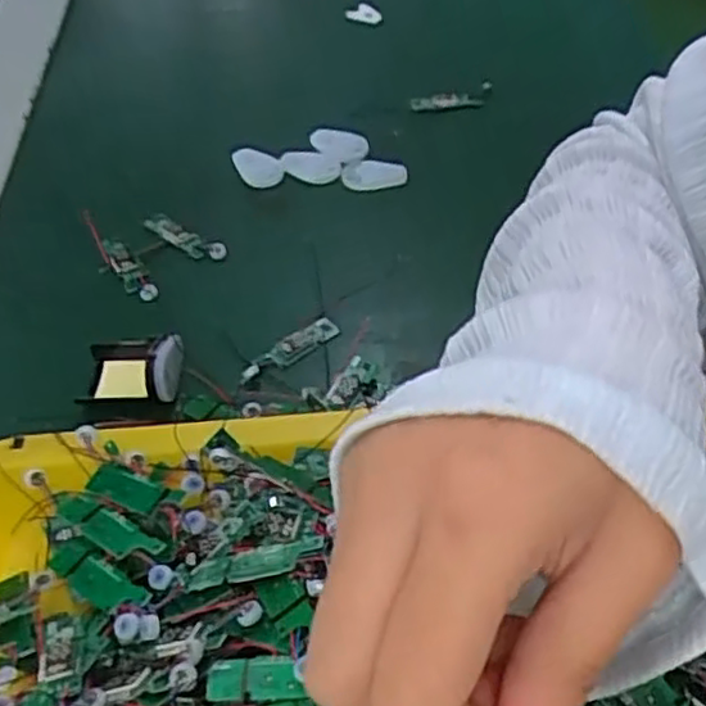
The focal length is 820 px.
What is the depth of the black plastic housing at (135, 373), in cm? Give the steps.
Edge pixels: (95, 369), (183, 369)
True span ~ 3.9 cm
Span in the image = 183 - 95 = 88 px
Distance = focal length * true span / span in the image = 820 * 3.9 / 88 = 36.3 cm
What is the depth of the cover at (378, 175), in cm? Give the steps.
Edge pixels: (340, 176), (407, 176)
True span ~ 3.8 cm
Span in the image = 407 - 340 = 67 px
Distance = focal length * true span / span in the image = 820 * 3.8 / 67 = 46.5 cm
